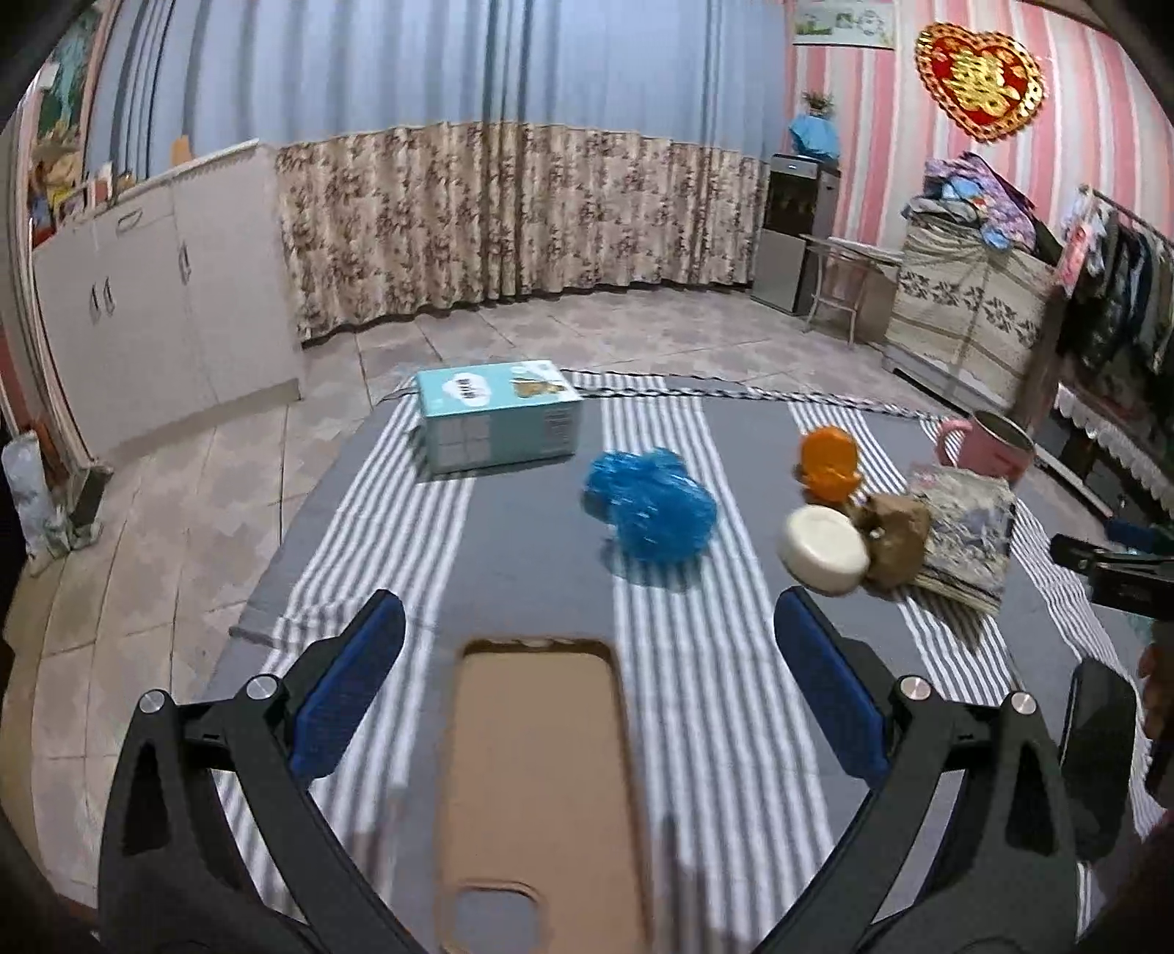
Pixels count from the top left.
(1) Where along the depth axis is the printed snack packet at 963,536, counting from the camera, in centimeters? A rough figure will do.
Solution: 22 centimeters.
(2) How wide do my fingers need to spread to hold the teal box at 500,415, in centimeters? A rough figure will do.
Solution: 11 centimeters.
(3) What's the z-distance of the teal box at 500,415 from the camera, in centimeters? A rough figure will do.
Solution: 29 centimeters.
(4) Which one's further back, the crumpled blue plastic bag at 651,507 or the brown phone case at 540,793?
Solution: The crumpled blue plastic bag.
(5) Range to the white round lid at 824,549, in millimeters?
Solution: 236 millimeters.
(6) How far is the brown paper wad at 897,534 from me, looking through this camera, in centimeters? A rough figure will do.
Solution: 22 centimeters.
